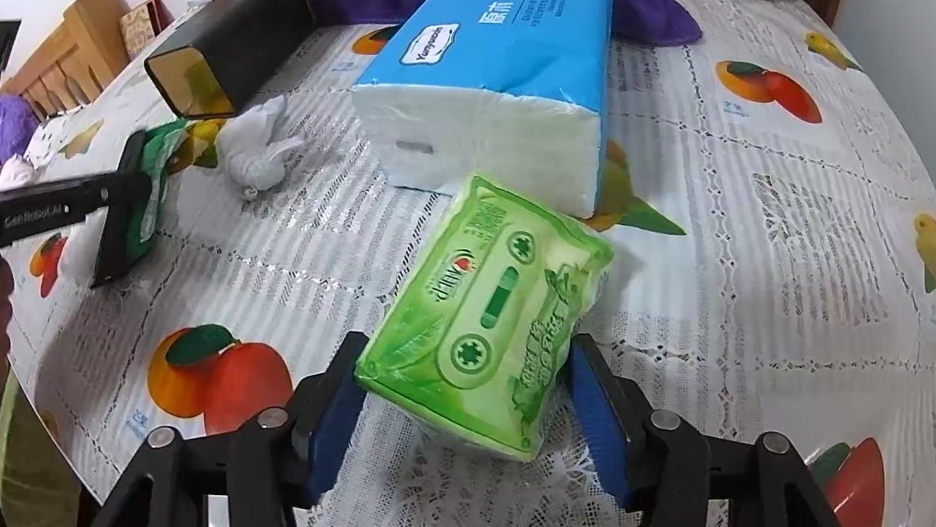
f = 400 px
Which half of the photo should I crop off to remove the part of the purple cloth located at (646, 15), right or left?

right

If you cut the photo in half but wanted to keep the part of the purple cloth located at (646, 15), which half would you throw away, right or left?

left

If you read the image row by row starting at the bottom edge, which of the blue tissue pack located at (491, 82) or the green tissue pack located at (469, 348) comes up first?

the green tissue pack

